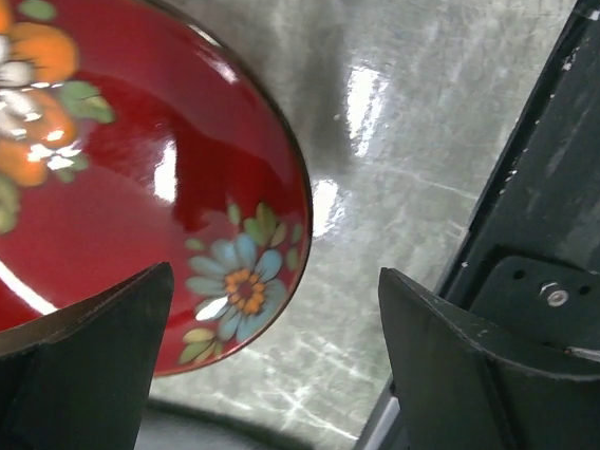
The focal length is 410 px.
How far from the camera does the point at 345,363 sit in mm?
253

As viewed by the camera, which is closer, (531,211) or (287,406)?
(531,211)

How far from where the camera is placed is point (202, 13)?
164mm

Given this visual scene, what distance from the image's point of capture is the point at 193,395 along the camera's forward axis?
258 millimetres

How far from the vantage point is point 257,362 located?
249 millimetres

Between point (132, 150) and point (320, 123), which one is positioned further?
point (320, 123)

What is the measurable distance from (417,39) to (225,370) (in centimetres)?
20.6

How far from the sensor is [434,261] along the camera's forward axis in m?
0.223

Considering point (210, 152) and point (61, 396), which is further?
point (210, 152)

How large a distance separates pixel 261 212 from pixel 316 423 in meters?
0.179

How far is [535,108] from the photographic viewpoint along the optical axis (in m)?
0.189

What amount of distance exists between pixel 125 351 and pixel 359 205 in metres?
0.131

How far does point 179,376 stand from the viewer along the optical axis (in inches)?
9.89

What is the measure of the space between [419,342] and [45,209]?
149 mm

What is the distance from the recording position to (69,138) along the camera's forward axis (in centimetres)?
14.9

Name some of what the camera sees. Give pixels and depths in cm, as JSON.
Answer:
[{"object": "black base rail", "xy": [557, 213], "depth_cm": 21.1}]

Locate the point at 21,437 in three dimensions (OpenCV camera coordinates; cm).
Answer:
(-4.6, 3.6, 6.7)

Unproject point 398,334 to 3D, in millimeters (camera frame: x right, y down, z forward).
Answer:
(30, 33, 124)
